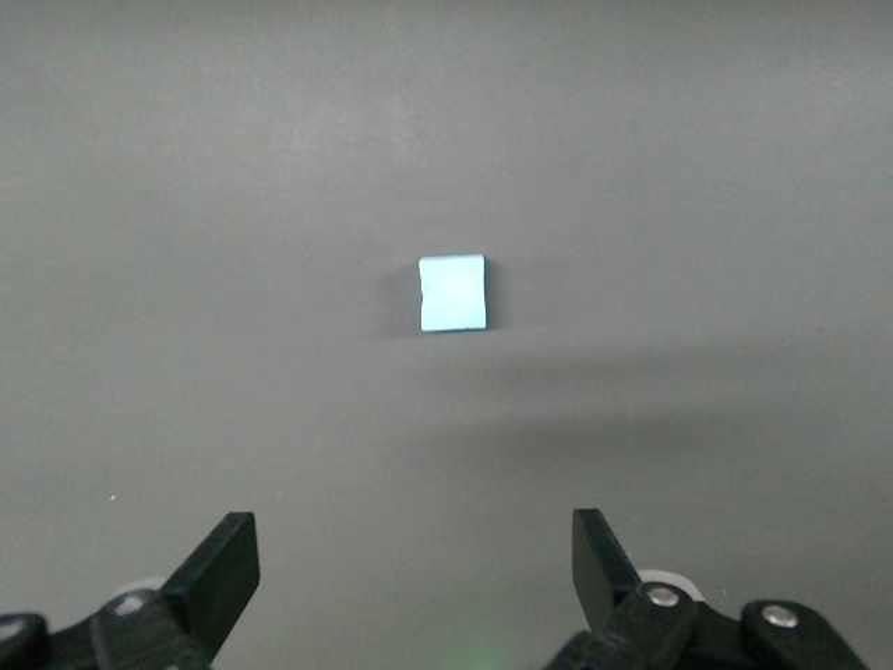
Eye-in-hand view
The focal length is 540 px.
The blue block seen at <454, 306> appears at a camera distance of 48 centimeters.
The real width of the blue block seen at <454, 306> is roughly 5 centimeters.
